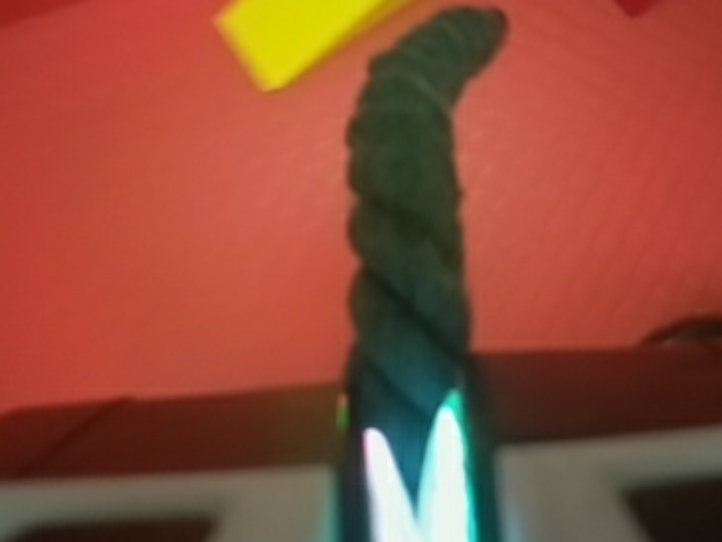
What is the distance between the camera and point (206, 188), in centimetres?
I'd say 21.0 centimetres.
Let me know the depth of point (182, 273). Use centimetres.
21.2 centimetres, roughly.
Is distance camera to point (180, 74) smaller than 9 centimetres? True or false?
False
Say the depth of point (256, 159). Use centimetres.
That's 20.8 centimetres.
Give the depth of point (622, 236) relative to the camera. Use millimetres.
It's 209 millimetres away.
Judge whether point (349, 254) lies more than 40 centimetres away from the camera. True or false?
False
